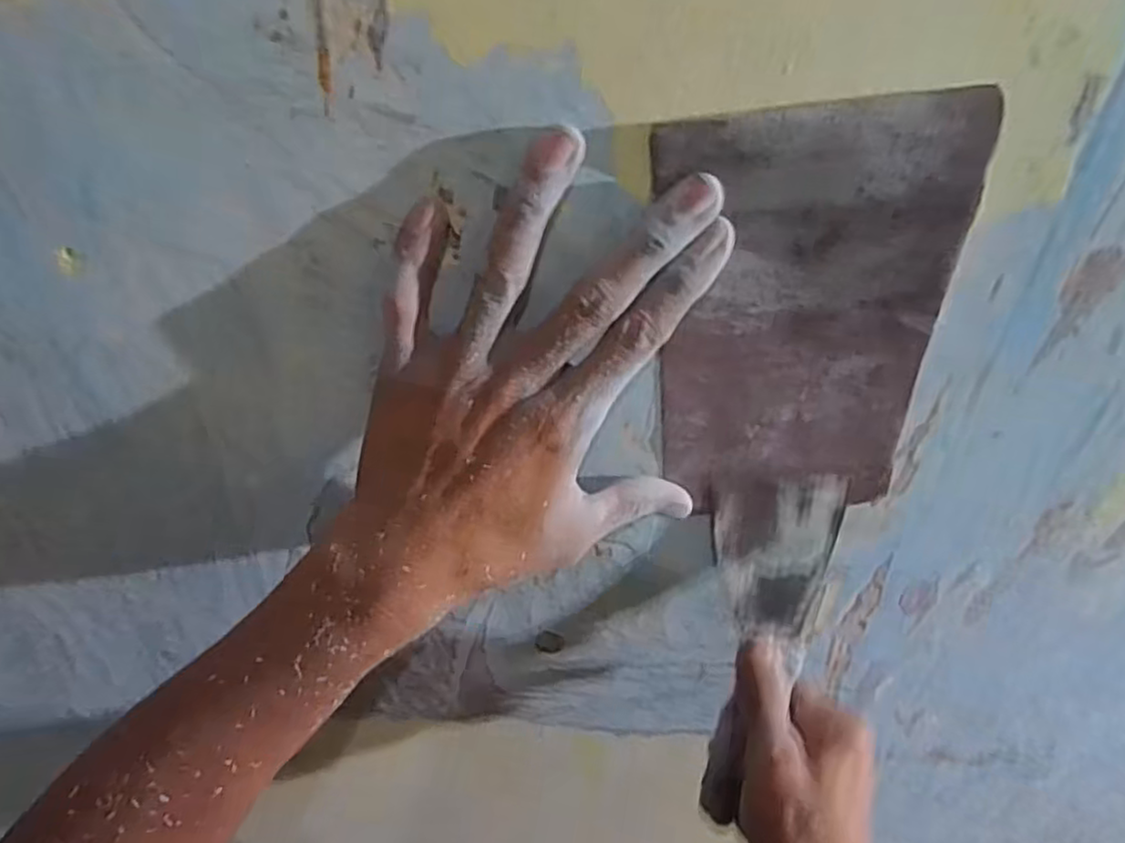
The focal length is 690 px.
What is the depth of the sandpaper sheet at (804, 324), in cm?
26.0
